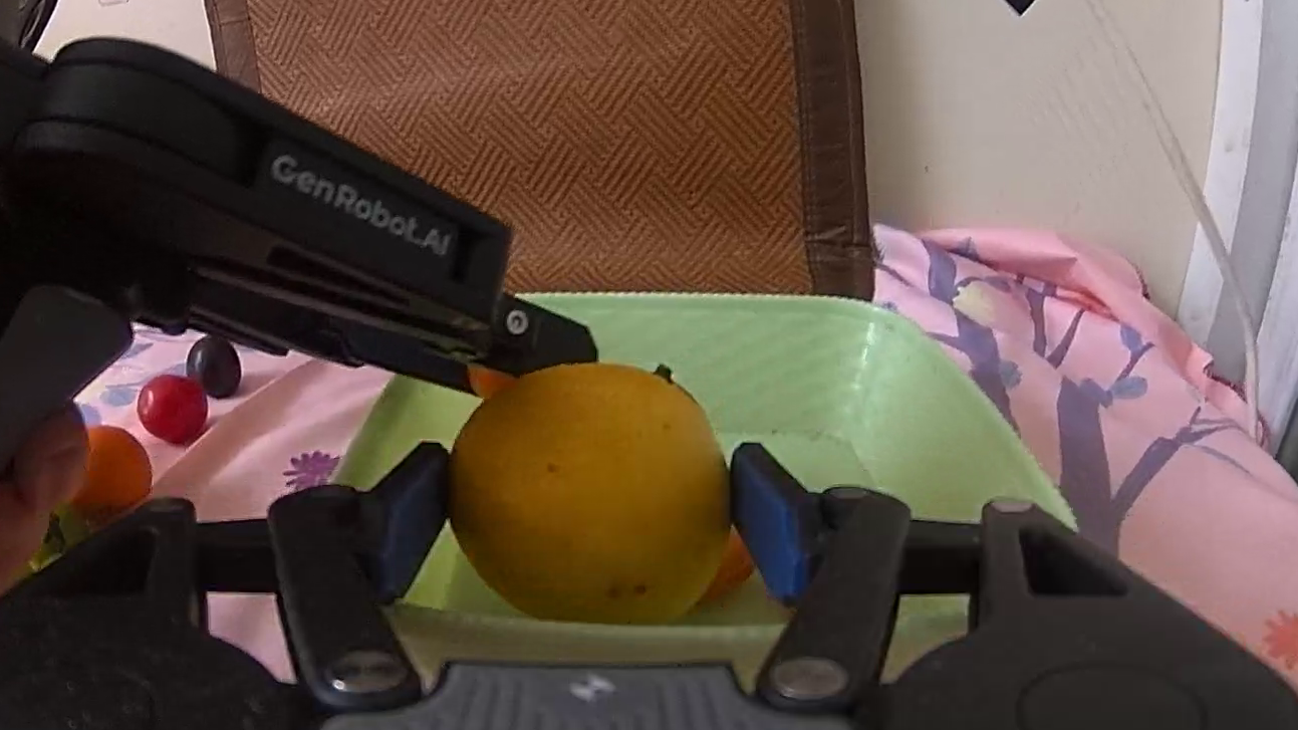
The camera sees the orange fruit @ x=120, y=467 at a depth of 0.211 metres.
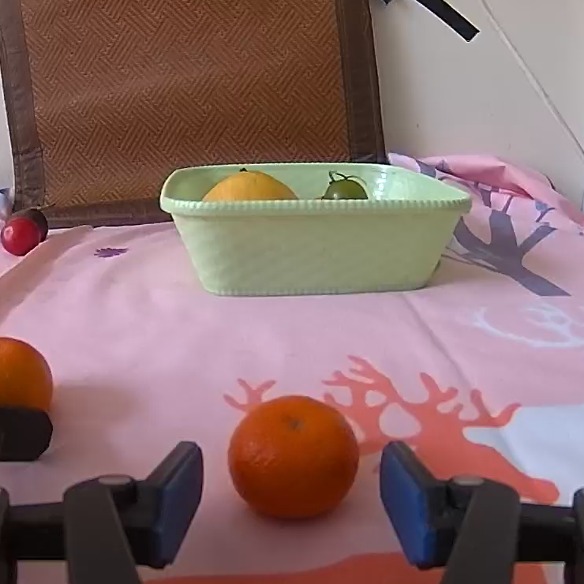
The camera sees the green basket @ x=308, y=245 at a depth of 0.298 metres.
